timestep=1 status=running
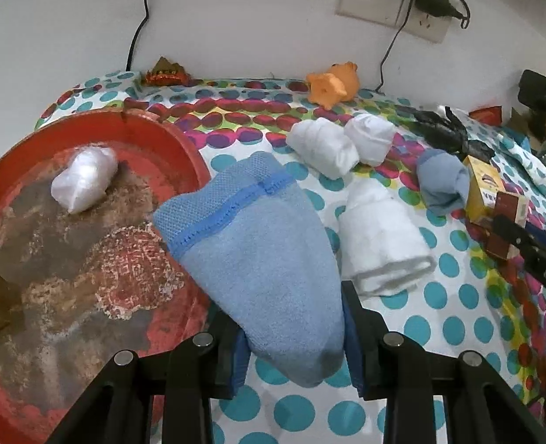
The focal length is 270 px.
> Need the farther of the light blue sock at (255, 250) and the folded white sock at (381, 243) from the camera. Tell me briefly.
The folded white sock is deeper.
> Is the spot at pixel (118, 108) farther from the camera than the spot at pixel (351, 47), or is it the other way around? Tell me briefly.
The spot at pixel (351, 47), I'd say.
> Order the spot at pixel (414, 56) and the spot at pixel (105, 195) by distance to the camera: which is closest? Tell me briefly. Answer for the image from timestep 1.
The spot at pixel (105, 195), I think.
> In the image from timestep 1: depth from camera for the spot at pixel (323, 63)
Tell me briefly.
The depth is 337 mm.
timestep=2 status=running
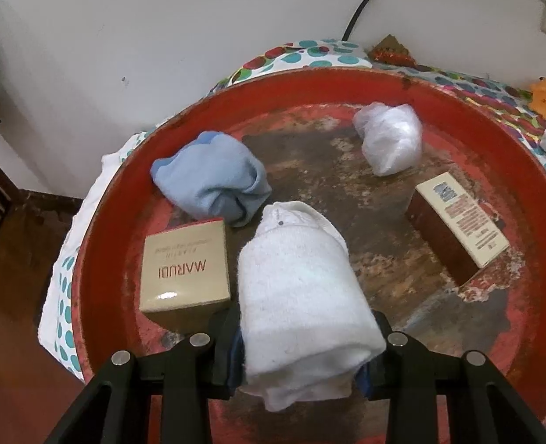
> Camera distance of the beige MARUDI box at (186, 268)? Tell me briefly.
Close to 113 mm.
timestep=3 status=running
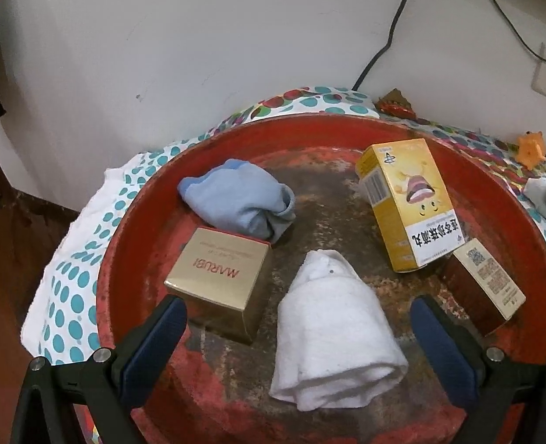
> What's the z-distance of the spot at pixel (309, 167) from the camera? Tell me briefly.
The depth is 261 mm.
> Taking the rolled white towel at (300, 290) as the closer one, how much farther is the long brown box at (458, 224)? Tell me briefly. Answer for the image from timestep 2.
Something like 36 mm.
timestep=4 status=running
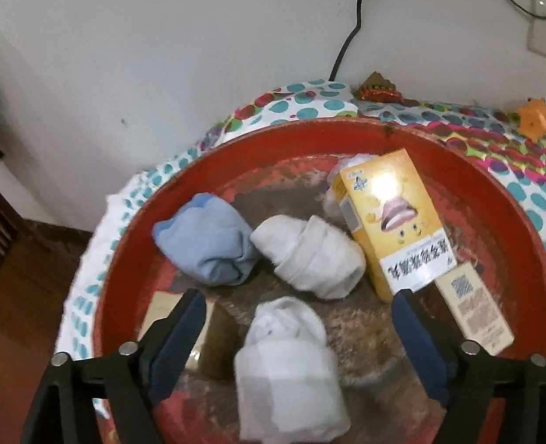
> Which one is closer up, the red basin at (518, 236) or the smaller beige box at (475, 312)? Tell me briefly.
The smaller beige box is closer to the camera.
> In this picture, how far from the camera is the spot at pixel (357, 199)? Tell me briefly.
151 mm, roughly.
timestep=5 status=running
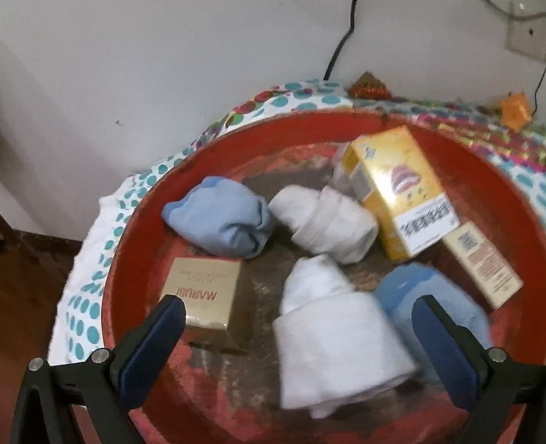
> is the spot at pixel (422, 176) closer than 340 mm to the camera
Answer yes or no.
yes
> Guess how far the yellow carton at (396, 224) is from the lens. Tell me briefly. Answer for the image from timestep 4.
147 mm from the camera.
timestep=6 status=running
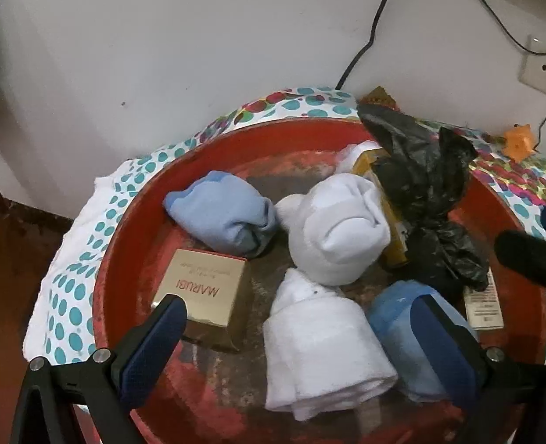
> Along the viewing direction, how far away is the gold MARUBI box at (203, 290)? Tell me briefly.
134 mm or so.
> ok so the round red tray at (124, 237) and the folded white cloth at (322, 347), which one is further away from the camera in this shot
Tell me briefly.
the round red tray
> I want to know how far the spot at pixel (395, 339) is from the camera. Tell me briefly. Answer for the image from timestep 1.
Depth: 72 mm.
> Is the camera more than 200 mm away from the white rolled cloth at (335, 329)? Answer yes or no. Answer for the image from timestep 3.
no
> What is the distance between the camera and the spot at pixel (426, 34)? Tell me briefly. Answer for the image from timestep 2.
Its depth is about 256 mm.
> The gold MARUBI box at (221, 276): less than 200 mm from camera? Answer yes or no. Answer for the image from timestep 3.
yes
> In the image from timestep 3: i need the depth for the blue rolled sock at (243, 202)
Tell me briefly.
It's 166 mm away.
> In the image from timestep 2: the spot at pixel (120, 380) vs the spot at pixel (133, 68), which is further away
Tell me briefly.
The spot at pixel (133, 68), it's more distant.
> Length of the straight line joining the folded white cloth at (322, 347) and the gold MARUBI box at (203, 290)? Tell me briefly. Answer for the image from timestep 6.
I get 66 mm.
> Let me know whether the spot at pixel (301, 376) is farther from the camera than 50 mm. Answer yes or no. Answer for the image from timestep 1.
yes
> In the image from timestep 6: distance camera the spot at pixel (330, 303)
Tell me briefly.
Close to 121 mm.
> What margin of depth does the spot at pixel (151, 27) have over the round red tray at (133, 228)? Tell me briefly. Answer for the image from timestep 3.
200 mm.
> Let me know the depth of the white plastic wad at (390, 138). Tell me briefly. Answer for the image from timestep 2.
Maybe 156 mm.
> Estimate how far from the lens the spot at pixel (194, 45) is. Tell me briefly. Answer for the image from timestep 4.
Roughly 343 mm from the viewpoint.
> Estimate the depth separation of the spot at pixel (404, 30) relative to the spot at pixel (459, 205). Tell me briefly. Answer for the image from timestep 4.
by 60 mm
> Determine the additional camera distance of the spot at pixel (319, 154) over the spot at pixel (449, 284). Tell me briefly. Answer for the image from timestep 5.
Around 156 mm deeper.
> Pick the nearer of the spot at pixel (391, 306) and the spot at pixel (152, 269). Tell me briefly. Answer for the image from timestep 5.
That's the spot at pixel (391, 306).
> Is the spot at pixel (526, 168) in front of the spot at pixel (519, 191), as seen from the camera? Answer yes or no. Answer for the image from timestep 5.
no
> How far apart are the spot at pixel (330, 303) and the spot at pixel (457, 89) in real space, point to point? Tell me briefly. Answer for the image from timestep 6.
397 mm or so.
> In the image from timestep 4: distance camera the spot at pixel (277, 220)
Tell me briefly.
170 mm from the camera.
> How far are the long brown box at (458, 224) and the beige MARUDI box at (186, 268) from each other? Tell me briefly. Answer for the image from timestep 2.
~138 mm
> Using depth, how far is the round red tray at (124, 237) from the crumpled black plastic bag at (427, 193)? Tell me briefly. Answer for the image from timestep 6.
approx 204 mm
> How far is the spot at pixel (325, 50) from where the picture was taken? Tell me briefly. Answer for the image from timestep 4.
It's 312 mm away.
